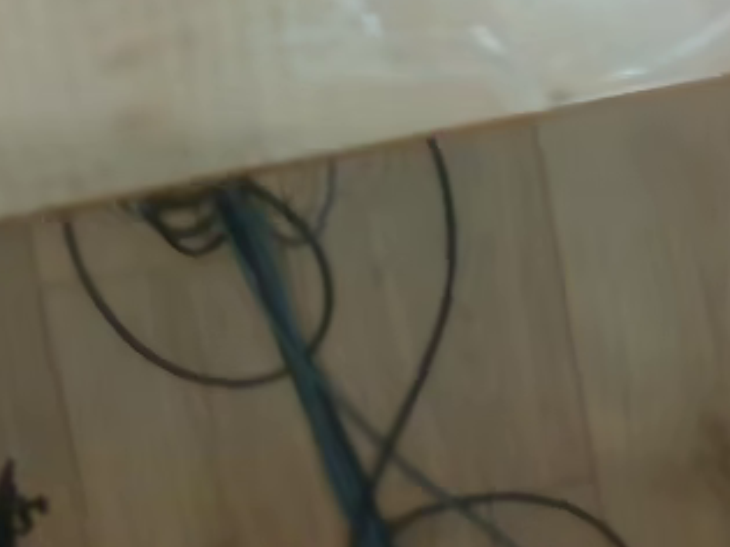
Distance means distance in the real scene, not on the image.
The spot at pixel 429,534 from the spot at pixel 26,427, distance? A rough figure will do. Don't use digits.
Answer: twelve inches
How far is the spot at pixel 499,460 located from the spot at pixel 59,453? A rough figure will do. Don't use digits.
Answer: thirteen inches
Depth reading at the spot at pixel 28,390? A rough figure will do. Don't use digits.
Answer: forty-two inches
